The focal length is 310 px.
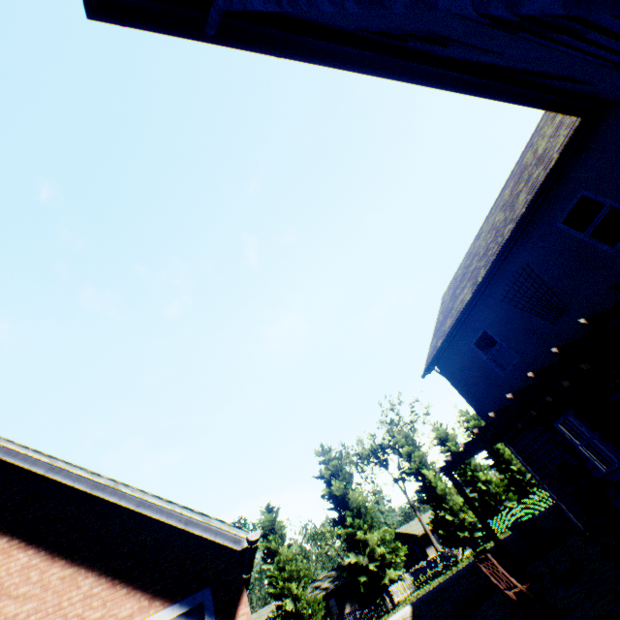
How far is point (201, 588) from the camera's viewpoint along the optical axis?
5840 millimetres

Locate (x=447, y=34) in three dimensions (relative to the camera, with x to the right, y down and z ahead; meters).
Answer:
(1.17, -2.34, 2.63)

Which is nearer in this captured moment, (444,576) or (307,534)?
(444,576)

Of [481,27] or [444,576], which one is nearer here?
[481,27]

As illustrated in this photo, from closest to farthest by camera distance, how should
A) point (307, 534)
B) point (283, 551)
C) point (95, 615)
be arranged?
point (95, 615) < point (283, 551) < point (307, 534)

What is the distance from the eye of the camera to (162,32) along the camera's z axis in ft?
12.1

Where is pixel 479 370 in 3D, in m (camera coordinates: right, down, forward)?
(6.46, 2.31, 11.85)

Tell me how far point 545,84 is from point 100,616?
13.2 metres

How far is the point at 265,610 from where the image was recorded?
43.4 m

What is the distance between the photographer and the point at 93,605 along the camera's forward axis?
544cm

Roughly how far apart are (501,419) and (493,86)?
7.47m

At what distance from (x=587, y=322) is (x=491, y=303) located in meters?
5.35

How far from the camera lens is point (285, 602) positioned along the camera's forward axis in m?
23.0

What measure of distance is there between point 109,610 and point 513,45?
30.9 ft

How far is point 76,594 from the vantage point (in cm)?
551

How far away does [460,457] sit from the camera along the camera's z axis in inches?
364

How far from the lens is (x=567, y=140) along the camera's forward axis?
26.8 ft

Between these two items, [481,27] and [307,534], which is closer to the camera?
[481,27]

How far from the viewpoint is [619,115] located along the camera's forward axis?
739 cm

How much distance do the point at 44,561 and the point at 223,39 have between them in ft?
30.0

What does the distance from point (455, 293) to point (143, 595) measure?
587 inches

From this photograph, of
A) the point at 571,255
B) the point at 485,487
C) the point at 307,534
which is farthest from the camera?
the point at 307,534

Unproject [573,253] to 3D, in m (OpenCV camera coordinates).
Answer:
(7.32, -1.57, 8.60)
